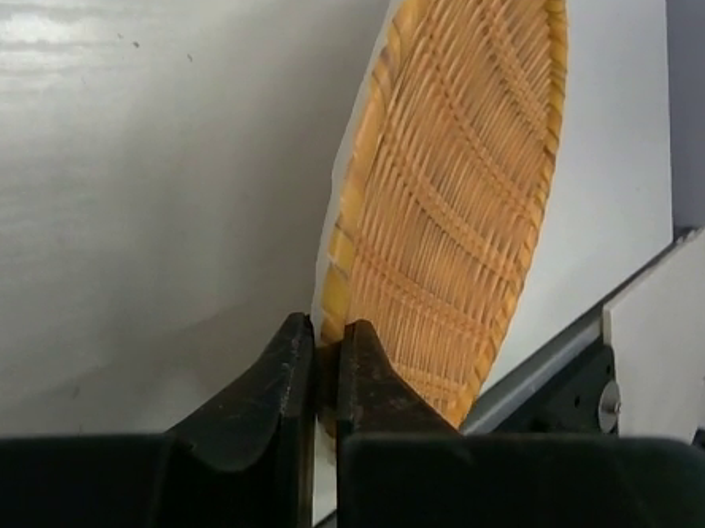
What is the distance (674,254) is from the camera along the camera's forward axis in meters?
0.423

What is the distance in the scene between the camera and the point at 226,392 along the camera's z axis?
0.099 m

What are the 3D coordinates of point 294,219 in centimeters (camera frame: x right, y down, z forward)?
(-1.8, -1.3, 18.9)

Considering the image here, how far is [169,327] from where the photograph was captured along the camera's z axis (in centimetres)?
16.1

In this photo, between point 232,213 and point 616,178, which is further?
point 616,178

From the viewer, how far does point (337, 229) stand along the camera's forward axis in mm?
126

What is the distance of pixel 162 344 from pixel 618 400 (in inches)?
11.47

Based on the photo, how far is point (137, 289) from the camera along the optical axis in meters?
0.153

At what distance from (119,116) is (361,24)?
0.302 feet

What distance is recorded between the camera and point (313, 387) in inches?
5.03

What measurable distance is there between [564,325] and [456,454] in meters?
0.309

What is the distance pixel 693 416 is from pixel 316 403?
0.452 m

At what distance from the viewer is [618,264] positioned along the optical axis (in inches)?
14.38

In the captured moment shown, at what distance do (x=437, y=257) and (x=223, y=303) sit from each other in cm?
6.9

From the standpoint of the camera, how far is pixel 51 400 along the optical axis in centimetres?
14.0

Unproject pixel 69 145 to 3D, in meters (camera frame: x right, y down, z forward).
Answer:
(-0.064, -0.027, 0.139)

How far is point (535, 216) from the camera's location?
9.67 inches

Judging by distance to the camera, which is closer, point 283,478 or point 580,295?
point 283,478

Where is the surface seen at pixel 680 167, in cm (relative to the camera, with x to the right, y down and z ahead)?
(25.5, -7.5, 47.8)

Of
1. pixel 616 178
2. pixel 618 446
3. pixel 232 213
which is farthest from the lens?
pixel 616 178

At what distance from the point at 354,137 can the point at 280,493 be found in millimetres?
74

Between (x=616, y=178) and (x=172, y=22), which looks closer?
(x=172, y=22)

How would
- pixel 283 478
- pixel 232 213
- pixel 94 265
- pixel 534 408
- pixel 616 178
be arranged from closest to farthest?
1. pixel 283 478
2. pixel 94 265
3. pixel 232 213
4. pixel 534 408
5. pixel 616 178
